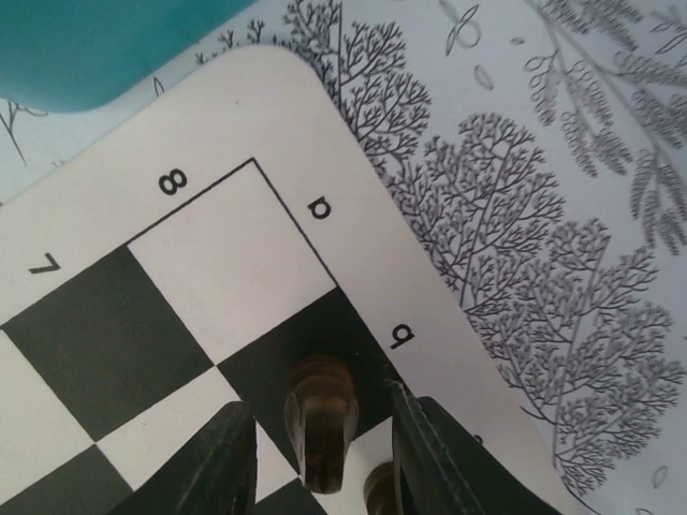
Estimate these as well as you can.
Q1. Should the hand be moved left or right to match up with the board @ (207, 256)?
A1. left

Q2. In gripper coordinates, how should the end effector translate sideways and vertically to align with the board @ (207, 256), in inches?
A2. 1.2 to the left, 1.0 up

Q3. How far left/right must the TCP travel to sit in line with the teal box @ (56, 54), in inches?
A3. 1.9 to the left

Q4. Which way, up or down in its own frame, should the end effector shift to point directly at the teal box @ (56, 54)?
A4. up

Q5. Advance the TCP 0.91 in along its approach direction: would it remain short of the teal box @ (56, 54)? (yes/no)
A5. no

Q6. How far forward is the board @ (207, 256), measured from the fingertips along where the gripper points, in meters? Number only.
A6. 0.029

